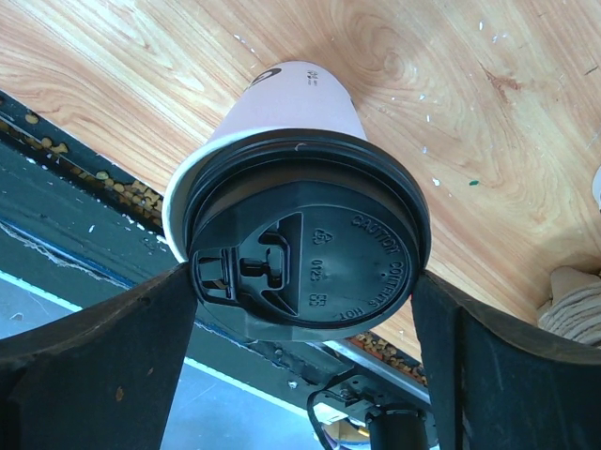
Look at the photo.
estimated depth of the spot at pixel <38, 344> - 76 mm.
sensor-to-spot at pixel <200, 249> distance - 122 mm.
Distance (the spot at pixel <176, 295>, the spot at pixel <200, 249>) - 18 mm.
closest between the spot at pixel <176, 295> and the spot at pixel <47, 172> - The spot at pixel <176, 295>.
